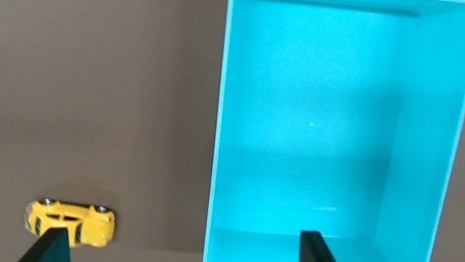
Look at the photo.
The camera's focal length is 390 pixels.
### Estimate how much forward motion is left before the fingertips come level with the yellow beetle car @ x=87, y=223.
About 0.306 meters.

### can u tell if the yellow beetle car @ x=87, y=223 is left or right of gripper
Going by the photo, left.

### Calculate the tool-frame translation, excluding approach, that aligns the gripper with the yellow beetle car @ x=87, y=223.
Move the gripper 0.141 meters to the left and 0.134 meters down.

